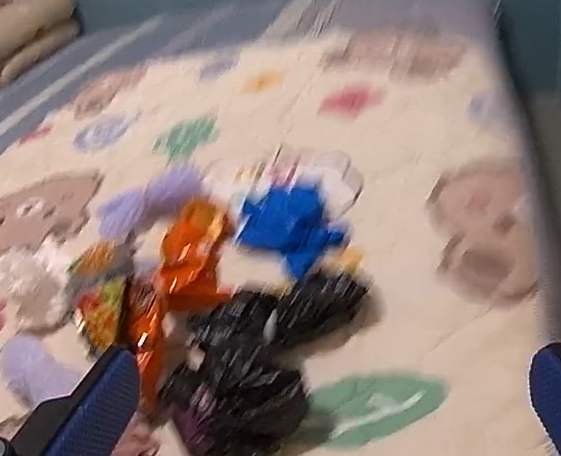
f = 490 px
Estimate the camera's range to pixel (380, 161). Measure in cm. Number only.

48.7

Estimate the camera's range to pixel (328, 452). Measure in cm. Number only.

24.6

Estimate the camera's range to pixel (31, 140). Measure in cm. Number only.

80.8

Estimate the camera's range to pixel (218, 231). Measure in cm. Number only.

45.0

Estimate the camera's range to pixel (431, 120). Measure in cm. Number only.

53.4

